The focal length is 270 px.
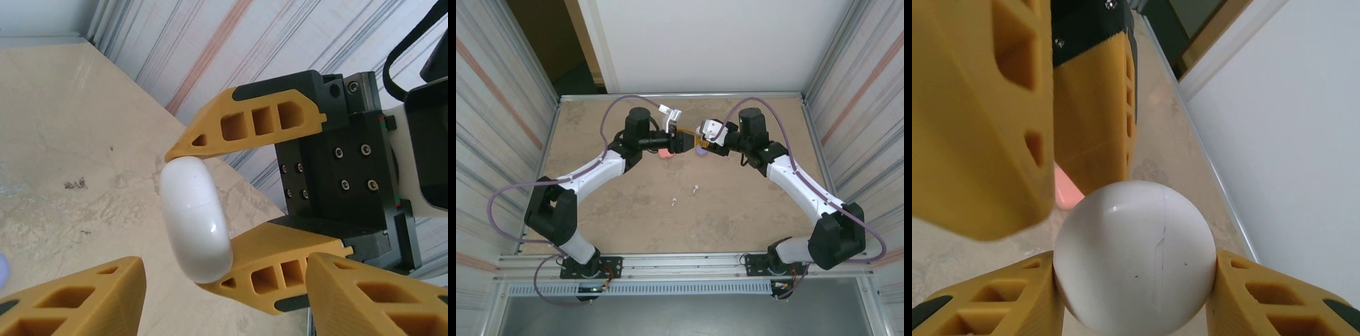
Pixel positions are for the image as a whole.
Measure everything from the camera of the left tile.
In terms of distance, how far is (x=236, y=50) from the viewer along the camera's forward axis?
60.9 centimetres

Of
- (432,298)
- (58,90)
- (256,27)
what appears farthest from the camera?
(256,27)

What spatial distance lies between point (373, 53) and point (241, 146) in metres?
0.562

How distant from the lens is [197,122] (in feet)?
0.356

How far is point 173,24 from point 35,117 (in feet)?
1.228

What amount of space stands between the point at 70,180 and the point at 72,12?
1.662 feet

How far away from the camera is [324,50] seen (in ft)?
1.835

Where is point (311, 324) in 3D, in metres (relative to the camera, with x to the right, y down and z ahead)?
(0.160, 0.278, 0.477)

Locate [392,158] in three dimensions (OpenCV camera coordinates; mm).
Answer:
(80, -4, 126)

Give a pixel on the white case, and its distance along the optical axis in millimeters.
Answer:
(196,217), 88 millimeters

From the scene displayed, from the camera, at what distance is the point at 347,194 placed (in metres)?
0.133

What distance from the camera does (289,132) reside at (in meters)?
0.111

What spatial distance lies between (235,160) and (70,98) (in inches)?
15.96

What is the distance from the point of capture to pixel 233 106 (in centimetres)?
10.9

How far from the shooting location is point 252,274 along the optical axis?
12.2 cm

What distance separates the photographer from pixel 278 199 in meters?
0.735

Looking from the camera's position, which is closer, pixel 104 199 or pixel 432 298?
pixel 432 298

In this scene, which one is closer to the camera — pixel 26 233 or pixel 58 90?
pixel 26 233
